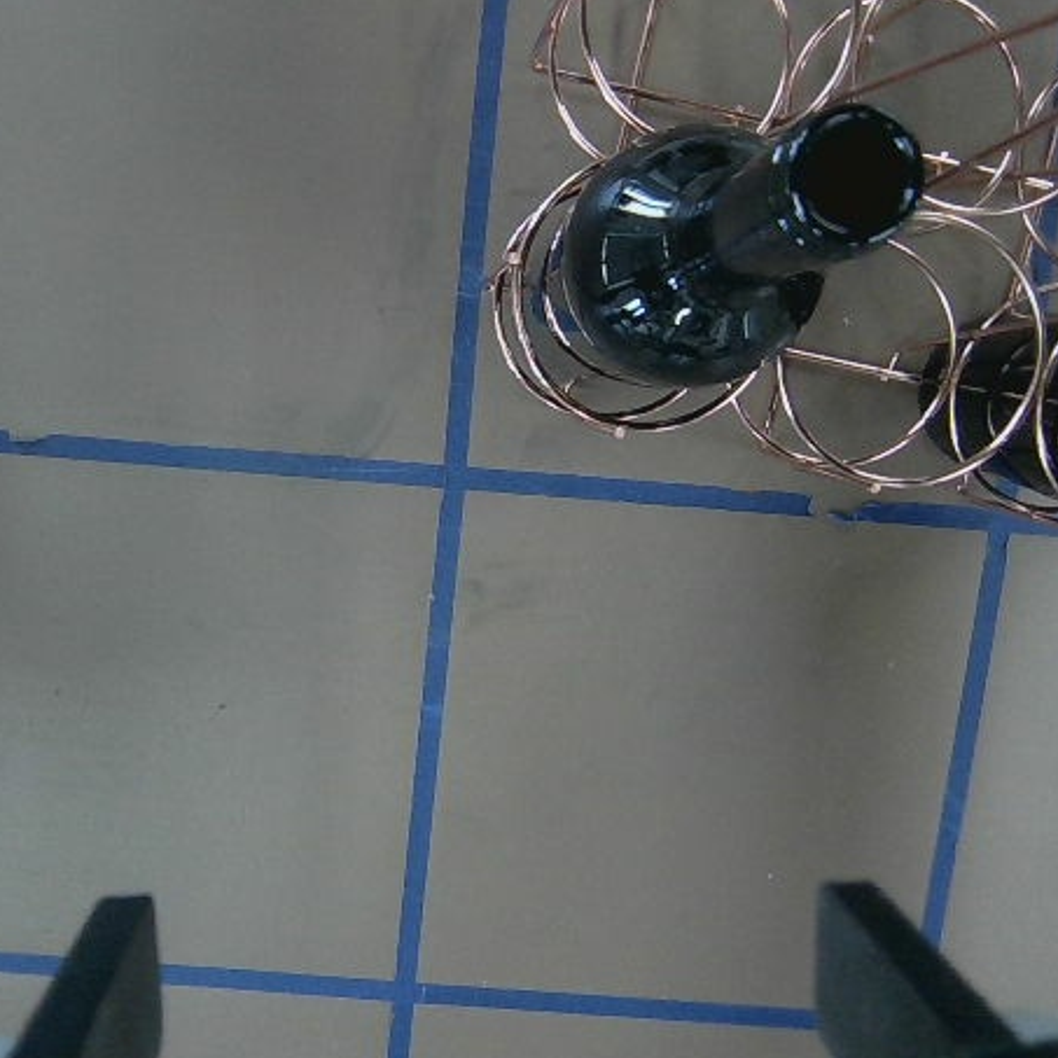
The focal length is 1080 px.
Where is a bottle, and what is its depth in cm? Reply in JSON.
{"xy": [704, 234], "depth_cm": 25.5}
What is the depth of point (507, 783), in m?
0.48
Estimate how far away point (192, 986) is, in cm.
49.6
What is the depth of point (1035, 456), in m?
0.37
